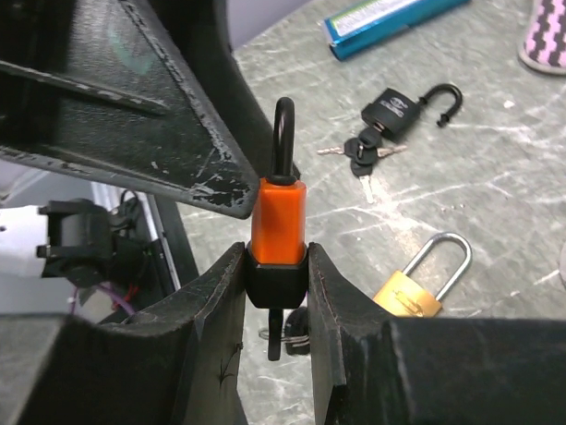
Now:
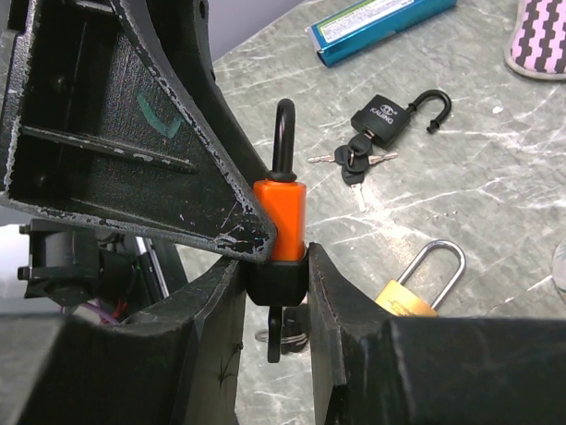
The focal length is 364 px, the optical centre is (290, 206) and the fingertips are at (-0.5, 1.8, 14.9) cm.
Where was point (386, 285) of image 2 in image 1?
[391, 276]
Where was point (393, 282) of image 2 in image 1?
[399, 273]
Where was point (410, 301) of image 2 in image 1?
[415, 292]
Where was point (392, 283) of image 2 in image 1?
[398, 273]
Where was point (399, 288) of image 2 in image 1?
[404, 279]
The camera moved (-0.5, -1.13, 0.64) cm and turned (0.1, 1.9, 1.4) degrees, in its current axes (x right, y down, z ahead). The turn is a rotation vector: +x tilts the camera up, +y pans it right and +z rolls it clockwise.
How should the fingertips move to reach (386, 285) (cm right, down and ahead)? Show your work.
Match in image 1: (391, 276)
Lens distortion: small, but the point shifts too little to triangulate reliably
Estimated depth ≈ 38.2 cm
Right of the camera = (x - centre x) × depth / focal length = (386 - 290) × 38.2 / 364 = 10.1 cm
Down from the camera = (y - centre y) × depth / focal length = (285 - 206) × 38.2 / 364 = 8.3 cm
Offset = (right, down, depth) - fingertips = (10.1, 8.3, 38.2) - (-0.5, 1.8, 14.9) = (10.6, 6.5, 23.3) cm
Between the fingers? no
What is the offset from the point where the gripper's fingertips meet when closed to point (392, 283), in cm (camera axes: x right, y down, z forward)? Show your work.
Match in image 1: (398, 273)
Lens distortion: small
Corrected for the turn = (398, 273) rotated by (-0.1, -1.9, -1.4) degrees = (387, 271)
Shift in y = 271 - 283 = -12 px
Pixels from centre = 271 - 206 = 65 px
Depth = (focal length × move down - pixels from centre × move ahead) / shift = (364 × (-1.13) - 65 × 0.64) / (-12) = (-411.32 - 41.6) / (-12) = -452.92 / (-12) = 37.7 cm
Right of the camera = (x - centre x) × depth / focal length = (392 - 290) × 37.7 / 364 = 10.6 cm
Down from the camera = (y - centre y) × depth / focal length = (283 - 206) × 37.7 / 364 = 8.0 cm
Offset = (right, down, depth) - fingertips = (10.6, 8.0, 37.7) - (-0.5, 1.8, 14.9) = (11.1, 6.2, 22.8) cm
Between the fingers? no
